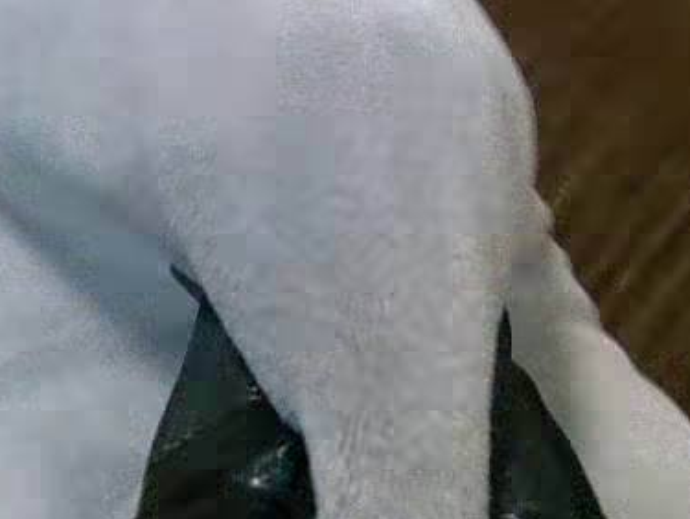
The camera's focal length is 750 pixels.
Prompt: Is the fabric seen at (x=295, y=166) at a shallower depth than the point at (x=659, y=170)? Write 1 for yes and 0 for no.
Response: 1

